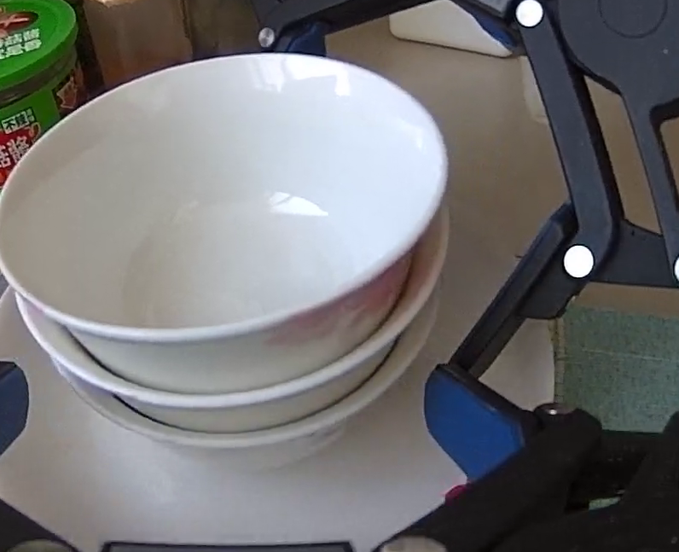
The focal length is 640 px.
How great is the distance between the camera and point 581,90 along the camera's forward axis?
0.466 feet

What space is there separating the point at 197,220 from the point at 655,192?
0.133m

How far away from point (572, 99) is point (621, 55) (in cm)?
1.6

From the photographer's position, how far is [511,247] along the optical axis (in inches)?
11.25

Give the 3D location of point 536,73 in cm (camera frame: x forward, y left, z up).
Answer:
(14.7, -5.0, 4.8)

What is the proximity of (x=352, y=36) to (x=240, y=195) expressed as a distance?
0.878ft

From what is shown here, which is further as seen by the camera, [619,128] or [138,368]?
[619,128]

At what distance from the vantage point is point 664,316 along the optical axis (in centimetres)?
25.4

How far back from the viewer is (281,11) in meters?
0.198

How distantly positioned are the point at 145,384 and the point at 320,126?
0.094 meters

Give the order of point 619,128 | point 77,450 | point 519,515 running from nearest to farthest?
point 519,515, point 77,450, point 619,128

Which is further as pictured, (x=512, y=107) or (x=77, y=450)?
(x=512, y=107)

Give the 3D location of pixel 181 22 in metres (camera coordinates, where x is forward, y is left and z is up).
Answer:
(0.338, 0.089, 0.146)

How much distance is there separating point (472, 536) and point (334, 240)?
12.3cm

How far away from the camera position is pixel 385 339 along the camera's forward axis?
0.141 meters

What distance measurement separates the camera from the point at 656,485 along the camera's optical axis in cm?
7.4

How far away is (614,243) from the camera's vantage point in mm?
139

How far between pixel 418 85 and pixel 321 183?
0.216 metres

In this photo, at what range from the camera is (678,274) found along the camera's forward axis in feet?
0.418

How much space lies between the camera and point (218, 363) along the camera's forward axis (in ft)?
0.395

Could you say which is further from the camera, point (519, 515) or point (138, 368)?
point (138, 368)

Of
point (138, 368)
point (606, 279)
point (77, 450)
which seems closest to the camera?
point (138, 368)

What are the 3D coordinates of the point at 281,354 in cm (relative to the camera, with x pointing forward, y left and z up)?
(12.4, 1.1, -1.5)
